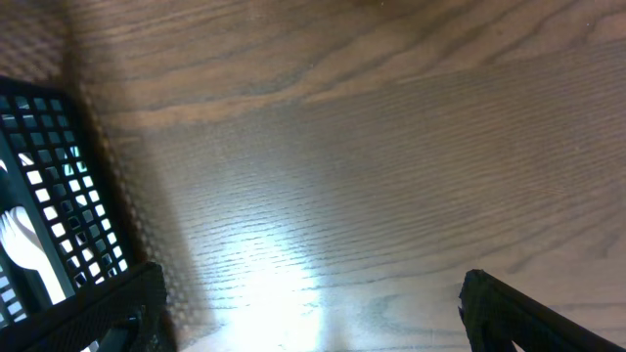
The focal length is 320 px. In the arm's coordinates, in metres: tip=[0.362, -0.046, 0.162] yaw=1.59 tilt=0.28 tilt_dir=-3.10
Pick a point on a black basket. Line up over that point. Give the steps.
Black basket: pixel (60, 186)
Going straight down, the gripper lands at: (312, 184)
Error right in the image ≈ -0.174 m
Error up in the image ≈ 0.007 m
Image right, in the arm's axes = (cos(yaw), sin(yaw)) = (cos(1.59), sin(1.59)) = (-0.019, 1.000)
Image up, in the arm's axes = (-sin(yaw), cos(yaw)) = (-1.000, -0.019)
Move = error right * image right + error up * image up = -0.174 * (-0.019, 1.000) + 0.007 * (-1.000, -0.019) = (-0.004, -0.174) m
Target = tip + move = (0.362, -0.046) + (-0.004, -0.174) = (0.358, -0.220) m
Distance to move = sqrt((-0.004)^2 + (-0.174)^2) = 0.174 m
Lined up before moving (within 0.02 m)? 0.174 >= 0.02, so no
